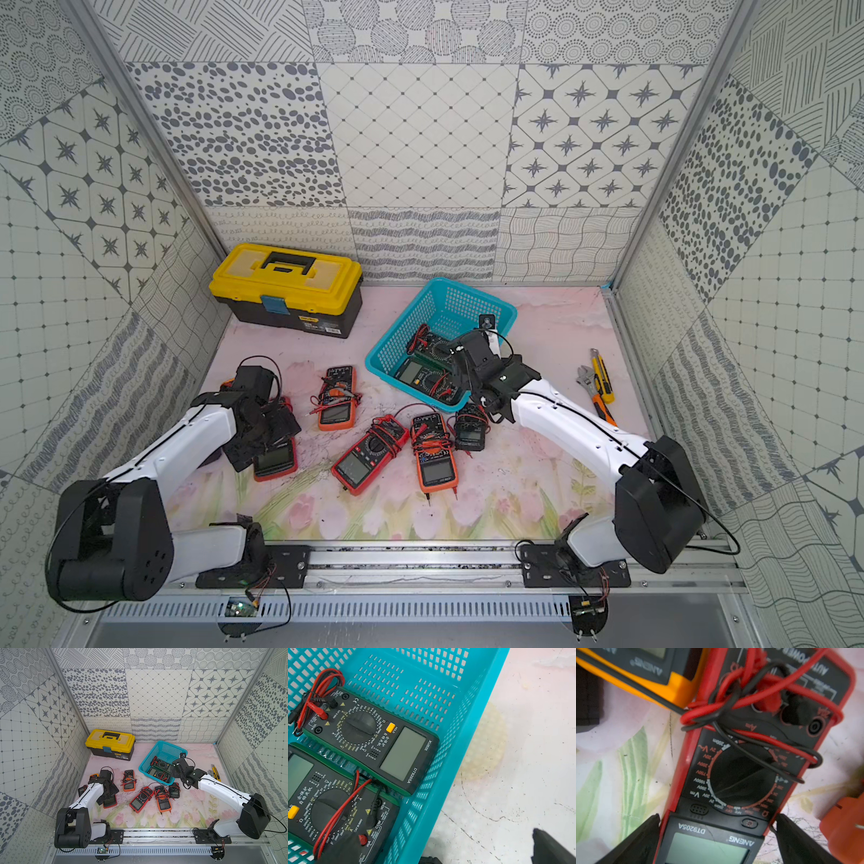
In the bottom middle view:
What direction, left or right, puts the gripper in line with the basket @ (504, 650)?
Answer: right
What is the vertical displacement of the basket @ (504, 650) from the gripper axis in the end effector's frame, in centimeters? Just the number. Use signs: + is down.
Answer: -7.6
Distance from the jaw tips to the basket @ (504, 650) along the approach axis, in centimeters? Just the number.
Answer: 17.6
